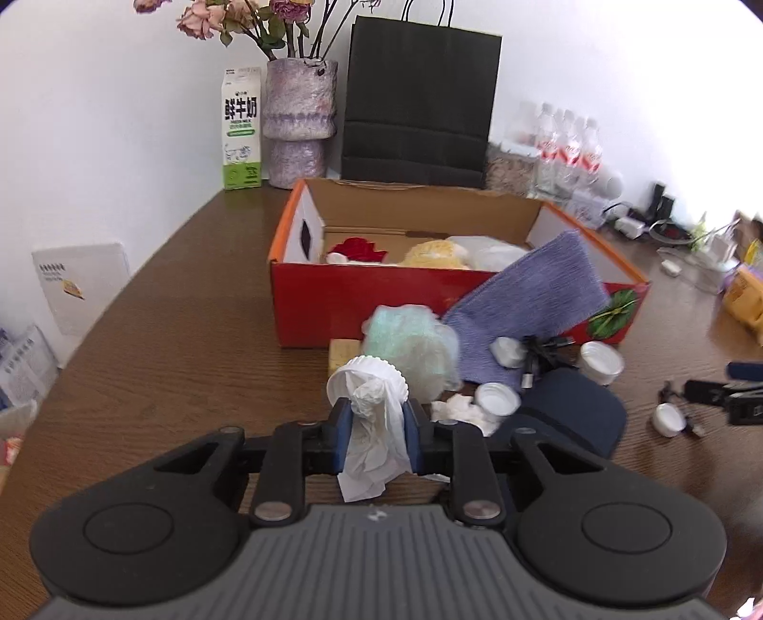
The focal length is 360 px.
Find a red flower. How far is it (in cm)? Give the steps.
Location: (356, 248)
Opposite edges: (334, 246), (387, 252)
Span in pixels = sqrt((387 - 334)^2 + (252 - 246)^2) = 53 px
Physical span ≈ 5.1 cm
Depth = focal length * physical span / span in pixels = 360 * 5.1 / 53 = 34.6 cm
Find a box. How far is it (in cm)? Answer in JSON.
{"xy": [322, 302], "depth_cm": 23.5}
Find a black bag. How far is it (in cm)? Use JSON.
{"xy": [419, 85], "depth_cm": 50.1}
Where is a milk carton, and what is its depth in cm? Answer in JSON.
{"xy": [242, 160], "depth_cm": 56.8}
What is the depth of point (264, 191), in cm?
58.8
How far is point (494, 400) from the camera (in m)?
0.218
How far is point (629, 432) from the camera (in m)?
0.210
